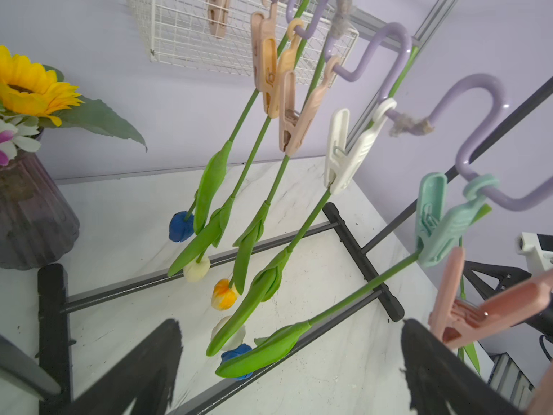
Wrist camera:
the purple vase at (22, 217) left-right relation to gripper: Left.
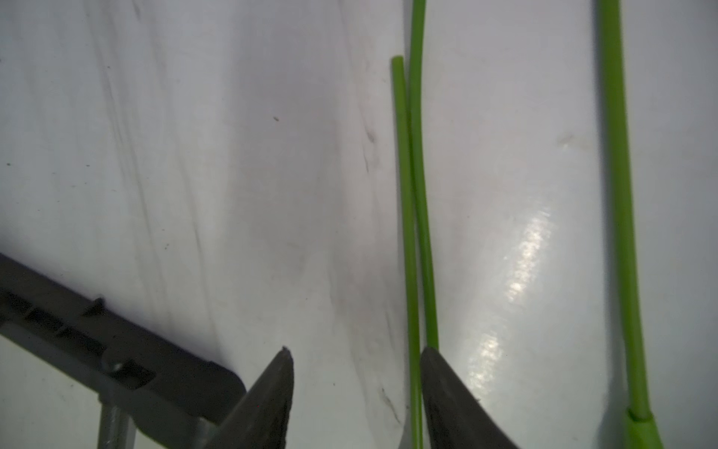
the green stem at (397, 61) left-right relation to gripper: Right.
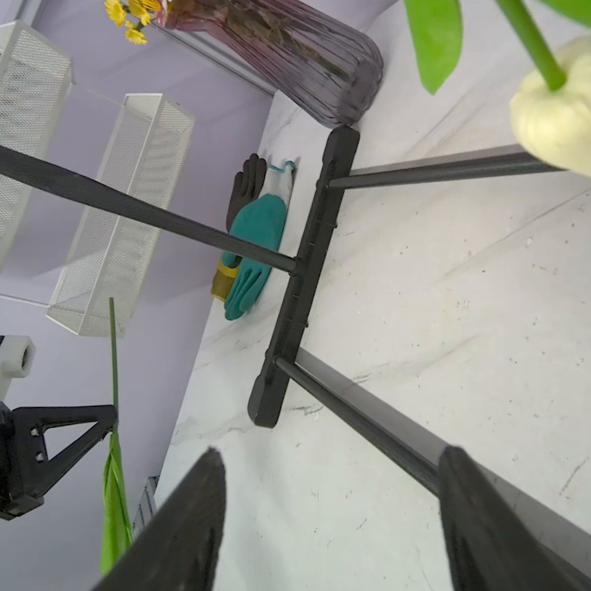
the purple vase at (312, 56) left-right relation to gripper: Left.
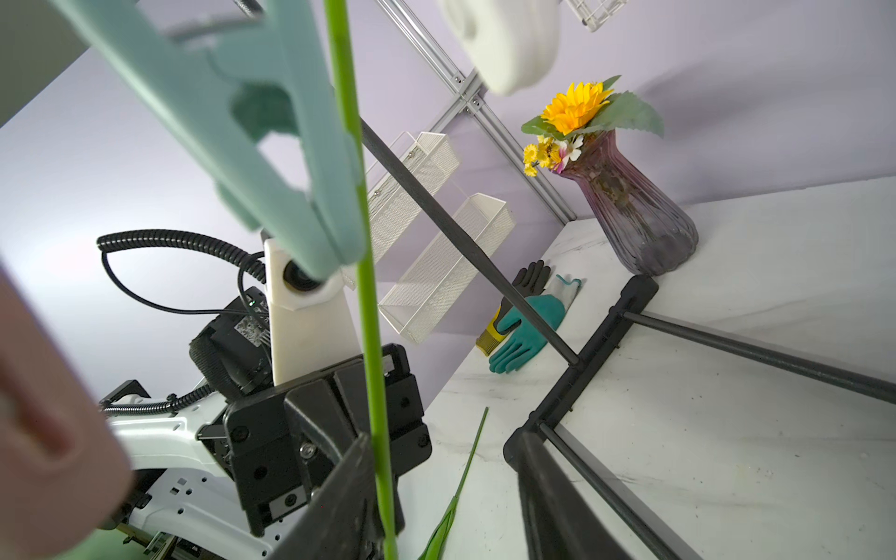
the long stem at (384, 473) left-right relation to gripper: Left.
